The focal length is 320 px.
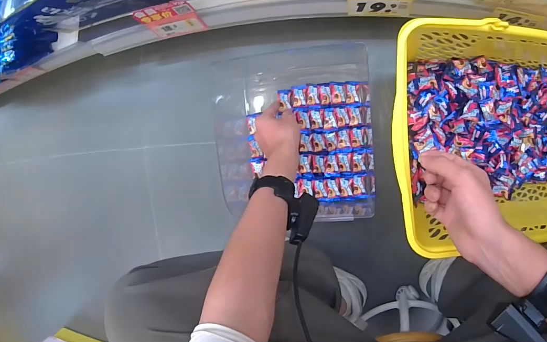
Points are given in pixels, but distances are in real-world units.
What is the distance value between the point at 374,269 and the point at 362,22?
1.711 feet

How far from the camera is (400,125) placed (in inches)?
13.96

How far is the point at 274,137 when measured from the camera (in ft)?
1.60

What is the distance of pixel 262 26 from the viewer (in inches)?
24.85

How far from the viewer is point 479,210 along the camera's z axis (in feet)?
0.86

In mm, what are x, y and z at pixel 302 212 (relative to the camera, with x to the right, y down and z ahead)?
(40, 56, 436)

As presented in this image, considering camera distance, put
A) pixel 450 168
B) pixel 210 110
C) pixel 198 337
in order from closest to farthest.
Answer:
pixel 198 337
pixel 450 168
pixel 210 110

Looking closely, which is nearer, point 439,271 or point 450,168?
point 450,168

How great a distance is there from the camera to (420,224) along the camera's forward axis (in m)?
0.44

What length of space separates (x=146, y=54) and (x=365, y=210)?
59.0cm

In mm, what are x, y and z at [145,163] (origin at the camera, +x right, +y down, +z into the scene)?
(-308, -21, 733)

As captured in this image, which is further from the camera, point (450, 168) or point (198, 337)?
point (450, 168)

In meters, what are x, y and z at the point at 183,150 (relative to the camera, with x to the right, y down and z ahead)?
(-0.199, -0.047, 0.690)

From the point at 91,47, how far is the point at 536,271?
2.591 feet

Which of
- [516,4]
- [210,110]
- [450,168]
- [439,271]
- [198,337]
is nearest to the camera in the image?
[198,337]

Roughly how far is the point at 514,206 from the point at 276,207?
411 millimetres

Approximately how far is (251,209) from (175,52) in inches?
18.63

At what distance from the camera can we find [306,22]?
2.009 feet

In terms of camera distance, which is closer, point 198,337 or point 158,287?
point 198,337

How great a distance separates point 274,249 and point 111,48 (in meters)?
0.52

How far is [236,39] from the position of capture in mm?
645

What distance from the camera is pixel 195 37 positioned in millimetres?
654

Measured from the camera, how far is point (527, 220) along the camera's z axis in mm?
384
